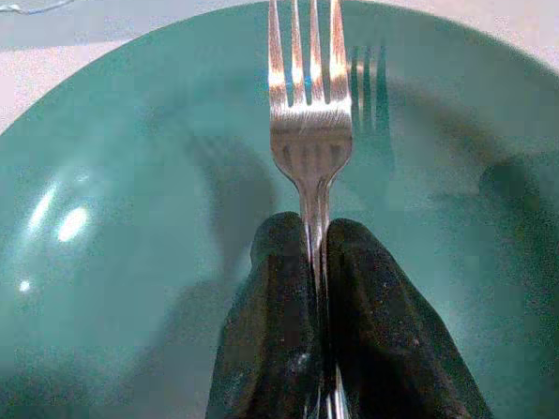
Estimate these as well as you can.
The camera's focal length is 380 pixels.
Query: How much is the distance from the silver fork at (309, 127) to the point at (533, 268)? Not visible? Then just say "missing".
Result: 7.2 cm.
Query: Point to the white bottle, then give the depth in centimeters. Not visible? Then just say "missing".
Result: missing
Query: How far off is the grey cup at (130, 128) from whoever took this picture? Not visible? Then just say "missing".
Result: missing
